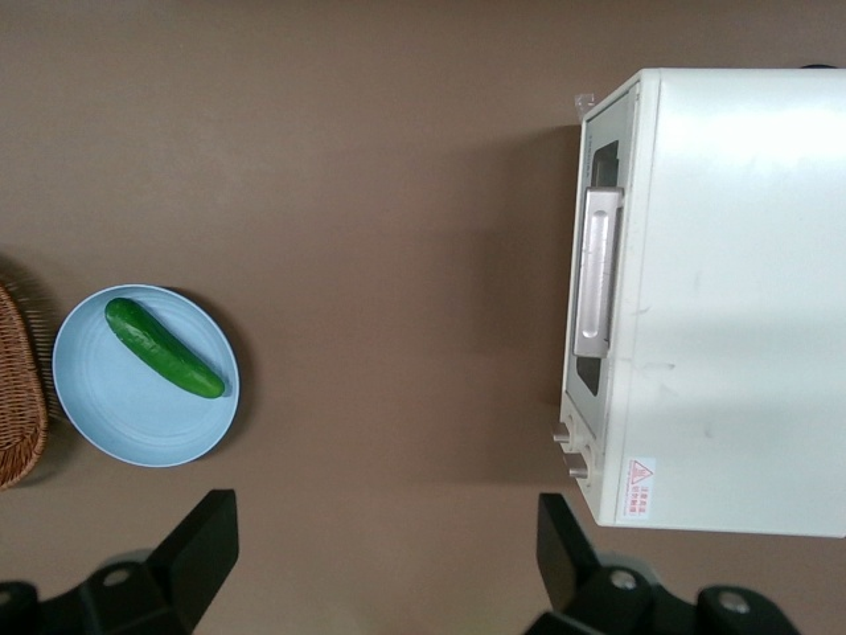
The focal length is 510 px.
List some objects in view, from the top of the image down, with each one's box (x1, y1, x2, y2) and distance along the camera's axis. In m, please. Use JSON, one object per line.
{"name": "white toaster oven", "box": [554, 69, 846, 537], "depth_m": 0.392}
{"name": "light blue plate", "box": [53, 284, 239, 467], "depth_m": 0.629}
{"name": "brown wicker basket", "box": [0, 284, 49, 489], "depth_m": 0.631}
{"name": "green cucumber", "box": [104, 298, 225, 398], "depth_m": 0.575}

